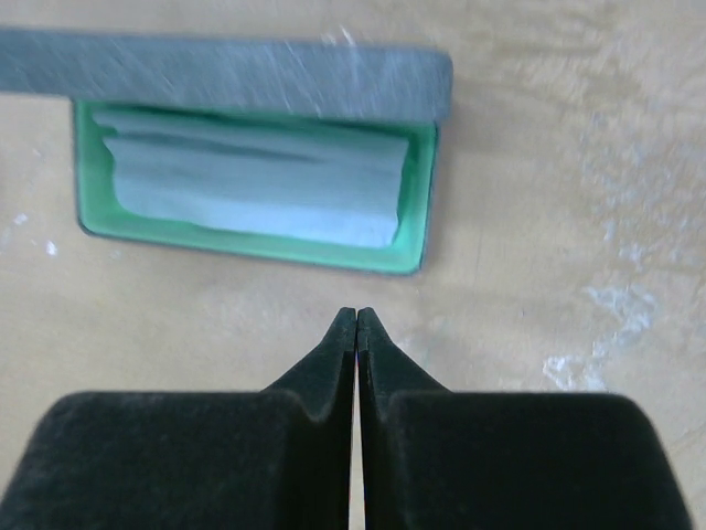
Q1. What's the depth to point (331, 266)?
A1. Relative to the camera, point (331, 266) sits at a depth of 20.1 centimeters.

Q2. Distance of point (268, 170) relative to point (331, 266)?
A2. In the real scene, point (331, 266) and point (268, 170) are separated by 5.1 centimeters, point to point.

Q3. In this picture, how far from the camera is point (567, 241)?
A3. The z-distance from the camera to point (567, 241) is 18.4 centimeters.

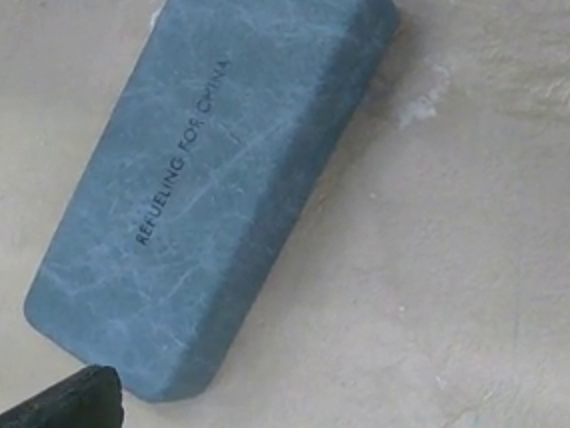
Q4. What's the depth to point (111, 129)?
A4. Relative to the camera, point (111, 129) sits at a depth of 27.8 centimeters.

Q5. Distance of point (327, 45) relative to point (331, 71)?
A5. In the real scene, point (331, 71) and point (327, 45) are separated by 0.8 centimeters, point to point.

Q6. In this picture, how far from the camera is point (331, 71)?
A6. The z-distance from the camera to point (331, 71) is 25.3 centimeters.

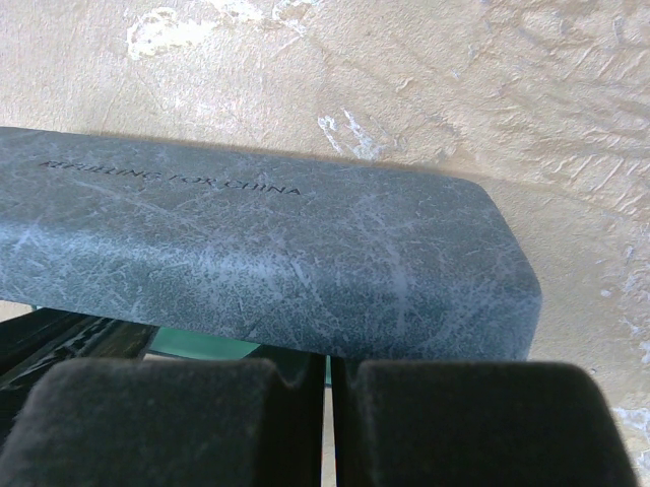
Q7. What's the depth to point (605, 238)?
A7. Relative to the camera, point (605, 238) sits at a depth of 13.3 centimeters.

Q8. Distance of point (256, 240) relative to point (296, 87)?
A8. In the real scene, point (296, 87) and point (256, 240) are separated by 8.3 centimeters, point to point.

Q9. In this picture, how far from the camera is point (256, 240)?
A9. The z-distance from the camera to point (256, 240) is 7.2 centimeters.

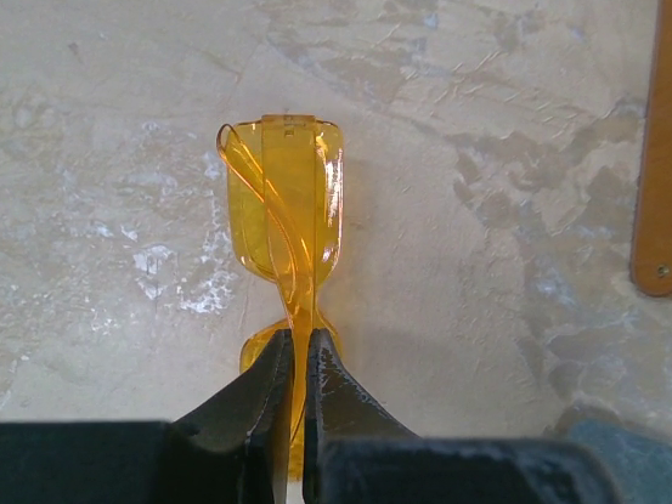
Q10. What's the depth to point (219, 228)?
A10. Relative to the camera, point (219, 228) sits at a depth of 21.9 centimeters.

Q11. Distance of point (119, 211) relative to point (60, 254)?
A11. In the real scene, point (60, 254) and point (119, 211) are separated by 3.3 centimeters, point to point.

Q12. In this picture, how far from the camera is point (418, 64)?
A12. The z-distance from the camera to point (418, 64) is 23.8 centimeters.

